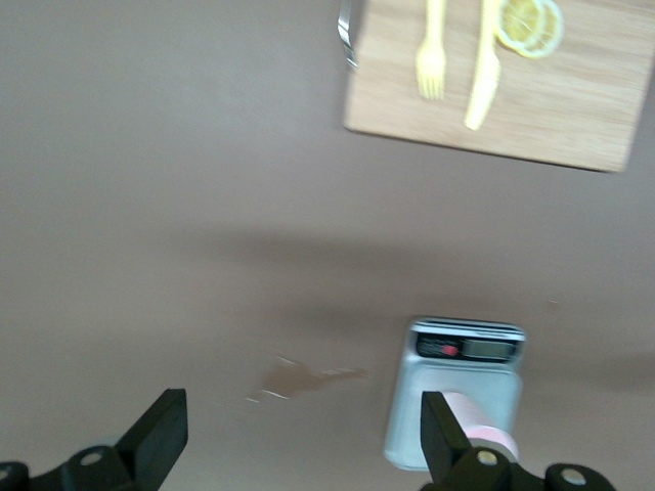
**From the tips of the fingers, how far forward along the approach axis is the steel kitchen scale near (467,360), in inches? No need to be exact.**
roughly 12 inches

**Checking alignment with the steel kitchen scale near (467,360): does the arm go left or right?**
right

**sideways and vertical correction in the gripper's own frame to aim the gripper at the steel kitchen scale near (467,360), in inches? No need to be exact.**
right by 7 inches and down by 4 inches

